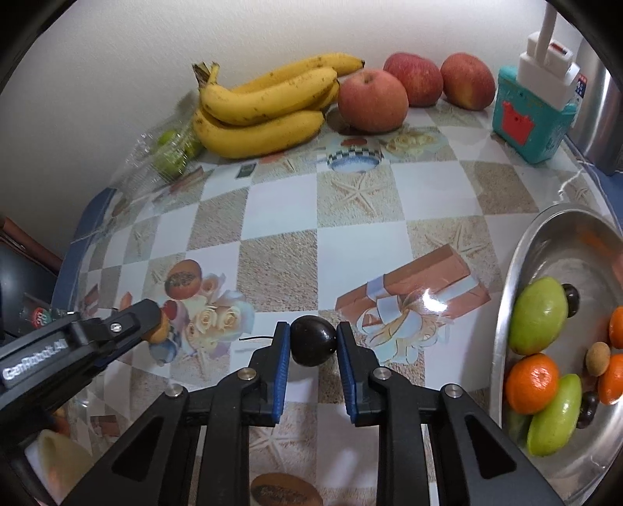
When pixel x=229, y=406 and pixel x=127, y=200 are compared by distance to the camera, the closer is pixel x=229, y=406.
From the camera, pixel x=200, y=223 is more distant than pixel x=372, y=428 by 10.6 cm.
Comparing pixel x=143, y=185 with pixel x=446, y=238, the object at greater depth is pixel x=143, y=185.
Looking through the camera, pixel x=408, y=112 is about 21.9 cm away.
The actual distance between pixel x=143, y=185 and pixel x=200, y=223 is close to 23.2 cm.
